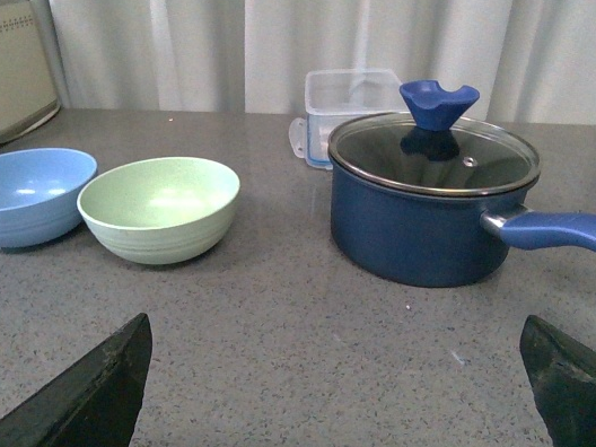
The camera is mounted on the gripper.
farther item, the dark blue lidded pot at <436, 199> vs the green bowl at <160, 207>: green bowl
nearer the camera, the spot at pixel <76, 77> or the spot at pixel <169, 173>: spot at pixel <169, 173>
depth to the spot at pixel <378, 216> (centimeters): 34
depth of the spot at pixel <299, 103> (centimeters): 76
